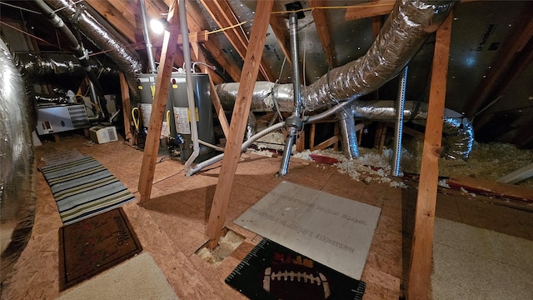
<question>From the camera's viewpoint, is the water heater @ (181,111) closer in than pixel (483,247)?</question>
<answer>no</answer>
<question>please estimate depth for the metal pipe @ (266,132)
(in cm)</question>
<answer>298.3 centimeters</answer>
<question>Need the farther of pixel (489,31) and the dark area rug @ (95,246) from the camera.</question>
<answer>pixel (489,31)</answer>
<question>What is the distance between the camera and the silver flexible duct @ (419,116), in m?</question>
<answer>3.007 meters</answer>
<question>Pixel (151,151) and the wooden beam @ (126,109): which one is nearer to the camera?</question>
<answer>pixel (151,151)</answer>
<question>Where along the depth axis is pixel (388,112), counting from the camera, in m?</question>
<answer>3.091 meters</answer>
